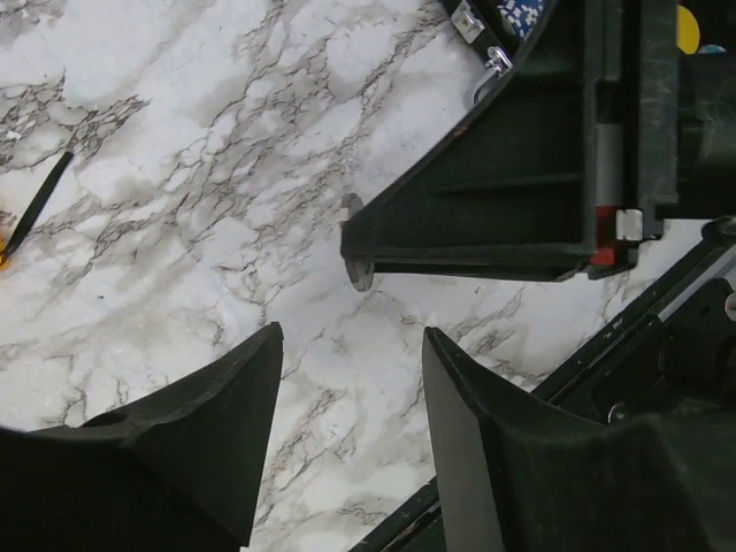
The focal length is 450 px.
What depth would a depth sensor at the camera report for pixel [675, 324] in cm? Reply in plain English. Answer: Around 44.5 centimeters.
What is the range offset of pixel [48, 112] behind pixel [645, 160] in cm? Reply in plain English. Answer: Around 18.7 centimeters deeper.
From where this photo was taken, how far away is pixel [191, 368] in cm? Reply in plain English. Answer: The camera is 33.5 centimeters from pixel [191, 368].
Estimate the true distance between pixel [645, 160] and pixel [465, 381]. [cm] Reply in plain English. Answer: Roughly 8.7 centimeters in a straight line.
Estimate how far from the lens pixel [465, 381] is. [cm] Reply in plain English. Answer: Maybe 9.6 centimeters.
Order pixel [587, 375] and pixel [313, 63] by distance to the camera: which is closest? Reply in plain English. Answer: Pixel [313, 63] is the nearer one.
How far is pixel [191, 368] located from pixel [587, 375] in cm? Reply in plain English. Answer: Roughly 35.1 centimeters in a straight line.
